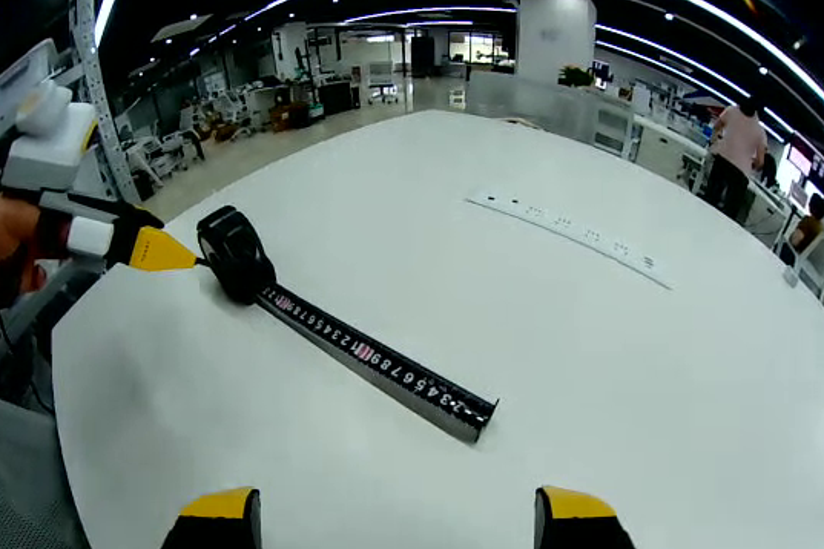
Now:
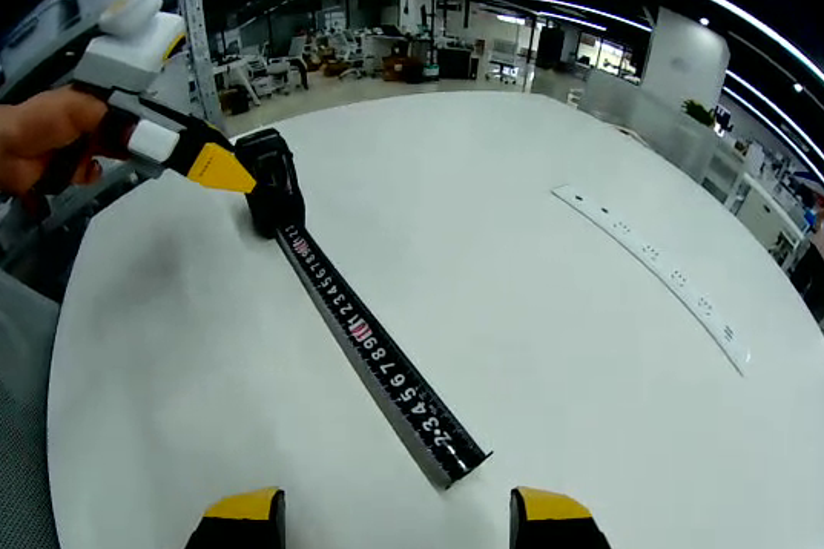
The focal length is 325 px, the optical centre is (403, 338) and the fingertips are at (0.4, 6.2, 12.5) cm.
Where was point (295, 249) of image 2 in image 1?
[279, 306]
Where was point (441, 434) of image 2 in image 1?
[456, 404]
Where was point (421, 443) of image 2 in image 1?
[445, 415]
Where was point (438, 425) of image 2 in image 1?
[451, 398]
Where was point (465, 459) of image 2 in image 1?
[481, 413]
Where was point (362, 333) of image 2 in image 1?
[367, 353]
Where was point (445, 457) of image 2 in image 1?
[467, 417]
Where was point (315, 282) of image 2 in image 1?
[310, 328]
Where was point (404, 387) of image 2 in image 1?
[415, 381]
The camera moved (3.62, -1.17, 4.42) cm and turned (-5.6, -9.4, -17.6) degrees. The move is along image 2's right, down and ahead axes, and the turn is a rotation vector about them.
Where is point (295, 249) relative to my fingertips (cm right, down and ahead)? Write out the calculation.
In image 1: (279, 306)
Lens distortion: small
Without the rotation = (279, 306) rotated by (5.6, 9.4, 17.6) degrees = (354, 249)
Disparity in x = 354 − 295 = 59 px
Pixels from centre = 354 − 403 = -49 px
Depth = (focal length × move right − pixels from centre × move ahead) / disparity = (325 × 3.62 − (-49) × 4.42) / 59 = (1176.5 − (-216.58)) / 59 = 1393.08 / 59 = 23.6 cm
Right of the camera ≈ -8.4 cm
Down from the camera ≈ -7.0 cm
Offset = (right, down, depth) − fingertips = (-8.4, -7.0, 23.6) − (0.4, 6.2, 12.5) = (-8.8, -13.2, 11.1) cm
Is that point where the fingertips would close? no
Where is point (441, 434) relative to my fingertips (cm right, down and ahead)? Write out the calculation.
In image 1: (456, 404)
Lens distortion: small
Without the rotation = (456, 404) rotated by (5.6, 9.4, 17.6) degrees = (492, 395)
Disparity in x = 492 − 441 = 51 px
Pixels from centre = 492 − 403 = 89 px
Depth = (focal length × move right − pixels from centre × move ahead) / disparity = (325 × 3.62 − 89 × 4.42) / 51 = (1176.5 − 393.38) / 51 = 783.12 / 51 = 15.4 cm
Right of the camera ≈ 1.8 cm
Down from the camera ≈ 4.7 cm
Offset = (right, down, depth) − fingertips = (1.8, 4.7, 15.4) − (0.4, 6.2, 12.5) = (1.4, -1.5, 2.9) cm
Is that point where the fingertips would close? no
